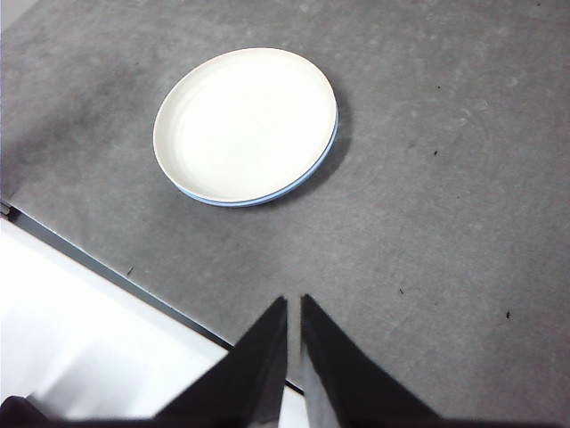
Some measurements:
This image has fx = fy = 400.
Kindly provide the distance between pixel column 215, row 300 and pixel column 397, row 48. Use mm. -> roughly 357 mm
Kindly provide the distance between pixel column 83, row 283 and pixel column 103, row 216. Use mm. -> roughly 78 mm
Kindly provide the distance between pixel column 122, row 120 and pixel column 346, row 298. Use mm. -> roughly 375 mm
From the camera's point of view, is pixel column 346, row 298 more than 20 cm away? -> yes
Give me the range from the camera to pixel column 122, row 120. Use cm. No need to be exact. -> roughly 53 cm
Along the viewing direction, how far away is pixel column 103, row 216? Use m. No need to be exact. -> roughly 0.45 m
